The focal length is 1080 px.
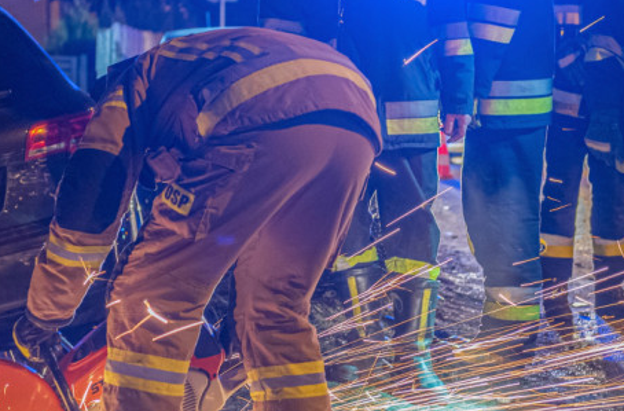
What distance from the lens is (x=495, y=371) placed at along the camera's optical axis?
4.93m

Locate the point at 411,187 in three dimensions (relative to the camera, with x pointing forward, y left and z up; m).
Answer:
(4.72, -0.43, 0.08)

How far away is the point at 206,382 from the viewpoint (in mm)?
3503

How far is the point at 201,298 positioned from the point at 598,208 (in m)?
3.06

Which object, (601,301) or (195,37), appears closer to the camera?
(195,37)

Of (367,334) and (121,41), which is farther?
(121,41)

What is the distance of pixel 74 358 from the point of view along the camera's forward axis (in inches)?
137

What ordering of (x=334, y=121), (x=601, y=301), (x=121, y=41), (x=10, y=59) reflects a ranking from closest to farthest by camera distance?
(x=334, y=121) < (x=10, y=59) < (x=601, y=301) < (x=121, y=41)

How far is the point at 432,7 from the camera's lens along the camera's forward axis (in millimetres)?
4859

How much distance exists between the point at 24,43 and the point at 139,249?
193 centimetres

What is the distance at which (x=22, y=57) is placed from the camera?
4.56 m

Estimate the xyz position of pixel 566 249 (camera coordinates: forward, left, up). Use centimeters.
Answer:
(560, -131, -22)

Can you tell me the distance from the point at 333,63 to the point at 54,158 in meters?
1.66

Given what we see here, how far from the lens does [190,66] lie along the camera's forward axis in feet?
10.1

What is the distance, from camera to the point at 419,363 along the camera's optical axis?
476cm

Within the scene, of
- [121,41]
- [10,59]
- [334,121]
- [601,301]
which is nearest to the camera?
[334,121]

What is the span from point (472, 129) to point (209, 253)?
245cm

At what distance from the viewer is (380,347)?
4943mm

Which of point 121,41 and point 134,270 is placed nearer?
point 134,270

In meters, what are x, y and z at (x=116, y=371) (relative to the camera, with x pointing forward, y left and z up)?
(3.04, 0.55, -0.47)

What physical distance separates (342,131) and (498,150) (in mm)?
2120

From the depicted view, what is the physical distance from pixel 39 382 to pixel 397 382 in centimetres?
199

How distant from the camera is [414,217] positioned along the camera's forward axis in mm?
4757
